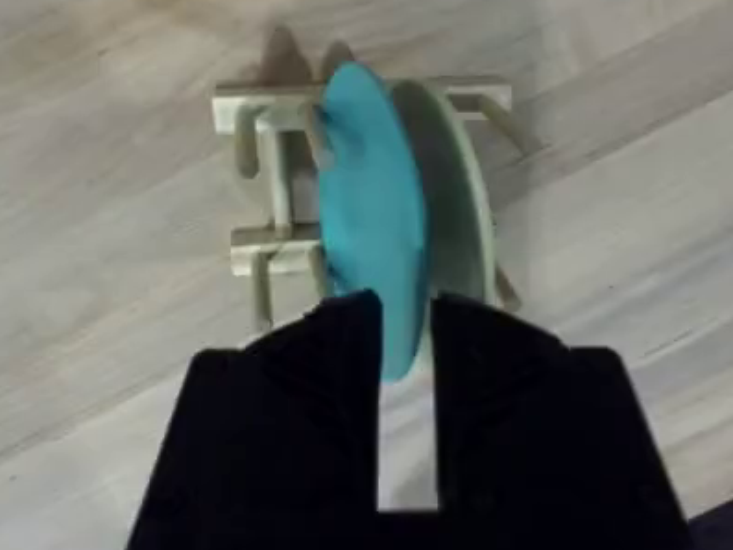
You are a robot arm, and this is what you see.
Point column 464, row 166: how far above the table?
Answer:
It's 0.099 m up.
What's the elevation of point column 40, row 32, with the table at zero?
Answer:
It's 0.000 m up.
